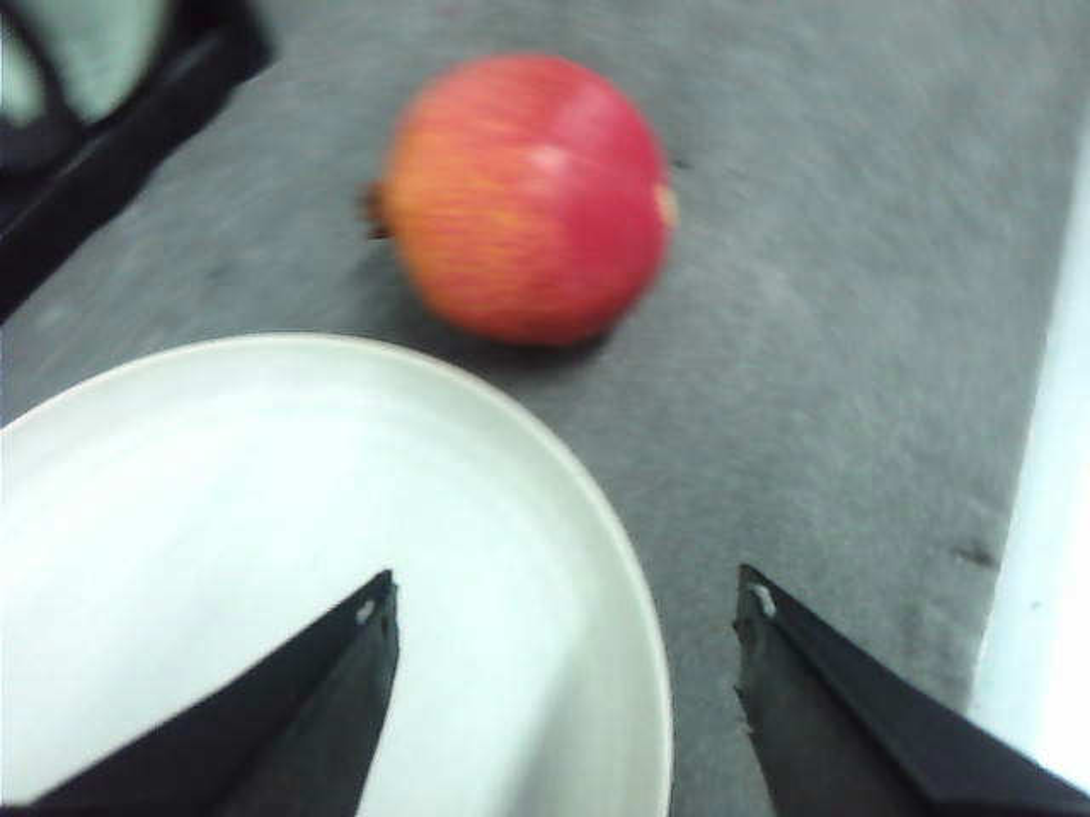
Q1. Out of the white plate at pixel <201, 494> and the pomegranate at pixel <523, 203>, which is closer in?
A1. the pomegranate

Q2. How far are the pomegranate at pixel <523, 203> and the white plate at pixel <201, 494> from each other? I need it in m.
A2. approximately 0.125 m

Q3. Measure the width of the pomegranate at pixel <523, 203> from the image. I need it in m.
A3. approximately 0.077 m

